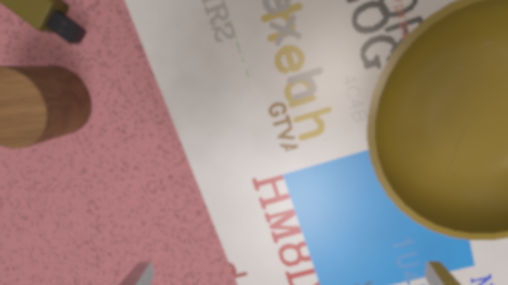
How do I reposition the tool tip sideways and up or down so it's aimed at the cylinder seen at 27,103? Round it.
left by 4in, then up by 2in
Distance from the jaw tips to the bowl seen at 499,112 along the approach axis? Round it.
2in
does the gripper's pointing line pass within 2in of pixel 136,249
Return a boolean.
false
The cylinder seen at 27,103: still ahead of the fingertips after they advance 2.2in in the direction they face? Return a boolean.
false
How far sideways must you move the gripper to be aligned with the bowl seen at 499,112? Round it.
right by 3in
